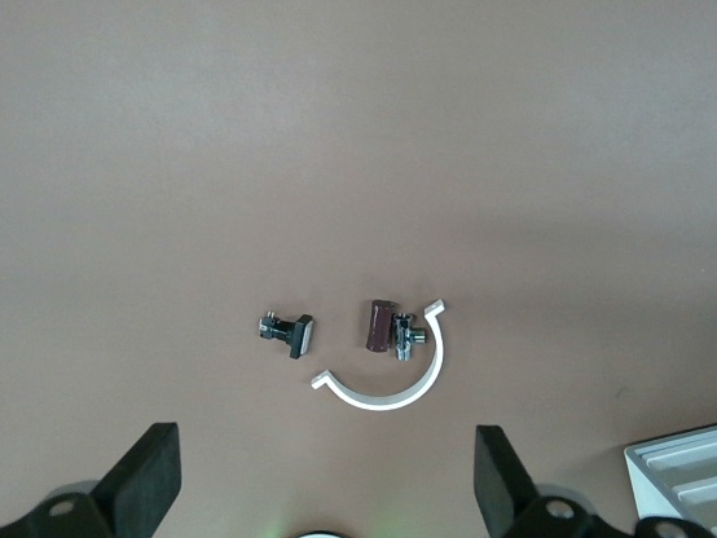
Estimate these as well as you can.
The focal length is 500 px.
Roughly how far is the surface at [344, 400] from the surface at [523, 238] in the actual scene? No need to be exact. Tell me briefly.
Roughly 31 cm.
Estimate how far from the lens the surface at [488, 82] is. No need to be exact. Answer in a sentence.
I'd say 58 cm.
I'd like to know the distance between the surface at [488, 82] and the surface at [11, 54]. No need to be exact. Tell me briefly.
Roughly 57 cm in a straight line.
